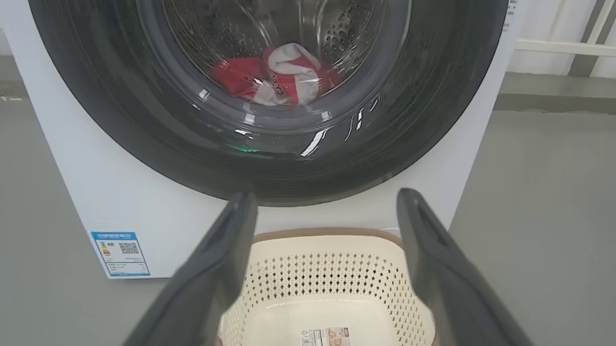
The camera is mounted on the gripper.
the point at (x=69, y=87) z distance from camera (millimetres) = 396
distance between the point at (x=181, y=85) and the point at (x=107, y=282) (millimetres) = 413
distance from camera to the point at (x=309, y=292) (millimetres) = 623
